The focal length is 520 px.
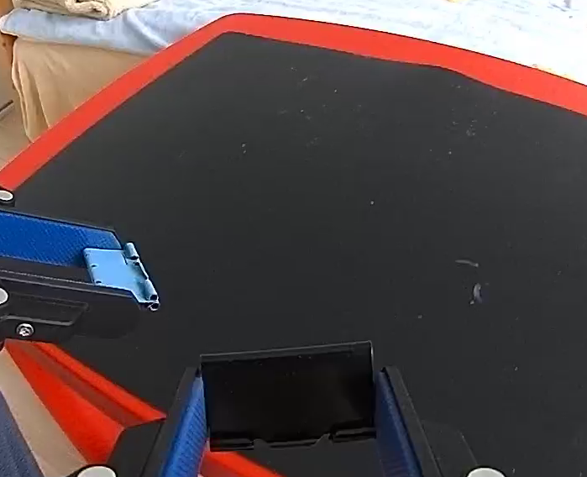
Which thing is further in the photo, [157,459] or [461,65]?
[461,65]

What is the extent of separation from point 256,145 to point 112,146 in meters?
0.137

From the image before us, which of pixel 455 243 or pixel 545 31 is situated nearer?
pixel 455 243

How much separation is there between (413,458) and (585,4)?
1171 millimetres

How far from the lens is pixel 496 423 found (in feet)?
0.826

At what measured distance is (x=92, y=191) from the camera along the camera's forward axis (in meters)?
0.412

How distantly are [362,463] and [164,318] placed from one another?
0.496 ft

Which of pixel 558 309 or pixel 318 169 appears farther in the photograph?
pixel 318 169

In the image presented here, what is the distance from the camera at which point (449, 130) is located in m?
0.447

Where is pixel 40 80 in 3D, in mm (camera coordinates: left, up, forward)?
(556, 354, 1011)

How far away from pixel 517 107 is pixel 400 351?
0.315 meters

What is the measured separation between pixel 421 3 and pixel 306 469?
2.812 feet

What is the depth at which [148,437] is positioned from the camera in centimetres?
9.3

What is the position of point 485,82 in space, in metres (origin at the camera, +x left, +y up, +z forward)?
(-0.206, 0.168, 0.512)

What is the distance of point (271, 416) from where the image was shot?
114mm

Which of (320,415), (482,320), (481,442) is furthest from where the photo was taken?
(482,320)

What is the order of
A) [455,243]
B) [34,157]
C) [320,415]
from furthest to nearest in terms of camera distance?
[34,157], [455,243], [320,415]

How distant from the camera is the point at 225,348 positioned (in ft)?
0.975

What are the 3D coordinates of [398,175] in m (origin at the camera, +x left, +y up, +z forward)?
(-0.083, 0.050, 0.403)

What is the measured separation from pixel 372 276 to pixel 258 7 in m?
0.688

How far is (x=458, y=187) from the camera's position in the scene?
390 millimetres

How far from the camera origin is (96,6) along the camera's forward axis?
826mm

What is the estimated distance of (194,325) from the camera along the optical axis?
0.311 m
